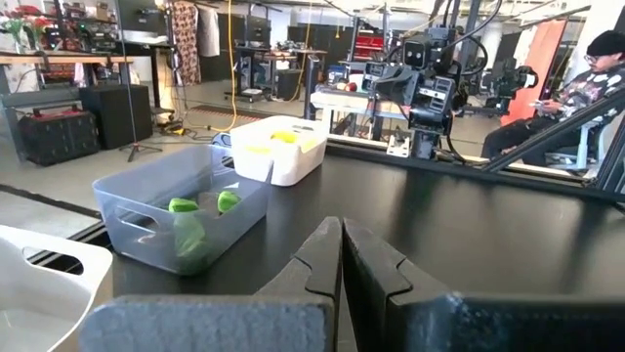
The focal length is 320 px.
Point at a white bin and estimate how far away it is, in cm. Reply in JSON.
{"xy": [261, 151], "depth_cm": 55.4}
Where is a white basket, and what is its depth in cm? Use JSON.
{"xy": [49, 297], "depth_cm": 25.7}
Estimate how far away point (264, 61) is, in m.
4.421
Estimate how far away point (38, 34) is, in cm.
288.8
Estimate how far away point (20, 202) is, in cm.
203.6
